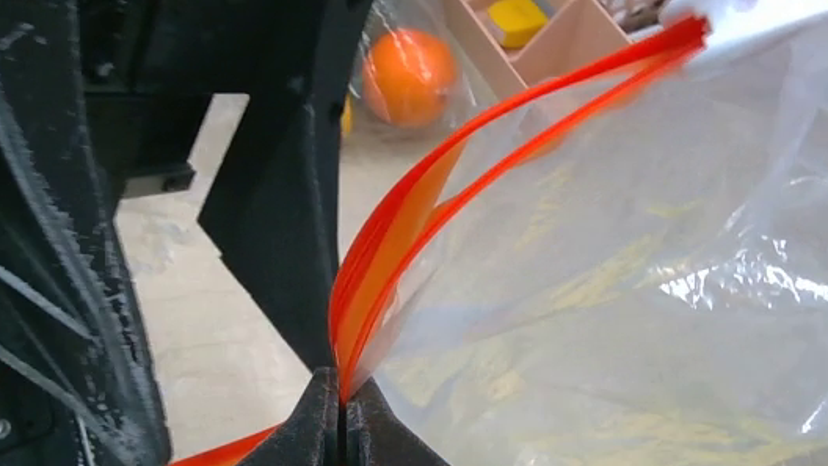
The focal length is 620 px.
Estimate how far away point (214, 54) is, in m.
0.168
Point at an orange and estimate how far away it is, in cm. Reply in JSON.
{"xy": [408, 72], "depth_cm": 48.3}
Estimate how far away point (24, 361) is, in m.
0.148
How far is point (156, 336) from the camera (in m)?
0.473
